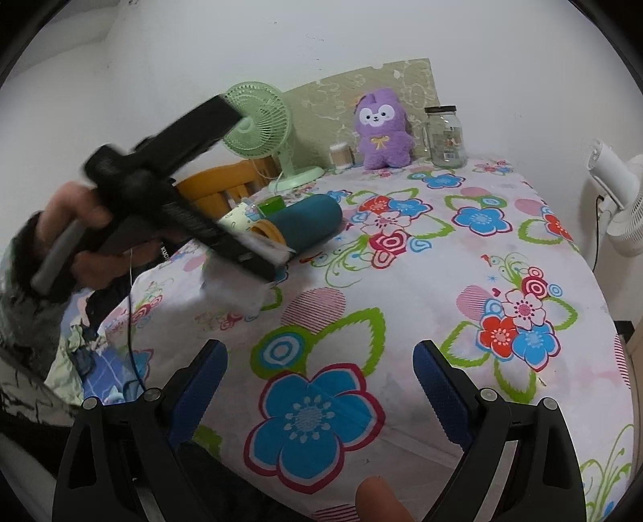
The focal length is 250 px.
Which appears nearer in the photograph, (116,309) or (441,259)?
(441,259)

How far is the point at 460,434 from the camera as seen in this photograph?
0.200 ft

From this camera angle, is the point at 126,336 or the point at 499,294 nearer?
the point at 499,294

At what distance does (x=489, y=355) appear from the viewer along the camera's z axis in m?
0.128

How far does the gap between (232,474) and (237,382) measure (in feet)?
0.250

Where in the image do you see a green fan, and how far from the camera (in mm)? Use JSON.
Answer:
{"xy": [257, 121], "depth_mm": 502}

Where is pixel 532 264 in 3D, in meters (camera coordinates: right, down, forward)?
(0.203, -0.010, 0.172)

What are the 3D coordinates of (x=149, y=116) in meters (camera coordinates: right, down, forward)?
(-0.870, -0.809, 0.846)

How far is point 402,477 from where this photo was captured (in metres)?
0.090

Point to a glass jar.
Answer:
[444,137]

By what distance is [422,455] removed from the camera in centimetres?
9.6

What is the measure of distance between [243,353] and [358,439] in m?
0.122

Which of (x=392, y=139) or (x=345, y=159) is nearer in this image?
(x=392, y=139)

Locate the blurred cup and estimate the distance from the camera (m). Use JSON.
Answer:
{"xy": [237, 289], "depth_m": 0.186}

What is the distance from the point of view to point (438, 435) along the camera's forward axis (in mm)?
102

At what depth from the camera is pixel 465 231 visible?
24.5 cm

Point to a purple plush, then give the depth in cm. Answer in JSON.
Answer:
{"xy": [382, 129], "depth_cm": 50.2}

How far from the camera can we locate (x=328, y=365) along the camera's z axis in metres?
0.166

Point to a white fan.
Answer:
(619, 201)

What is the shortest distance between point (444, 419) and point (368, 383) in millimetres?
74

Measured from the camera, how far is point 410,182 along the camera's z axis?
426 mm

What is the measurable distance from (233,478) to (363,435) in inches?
3.36
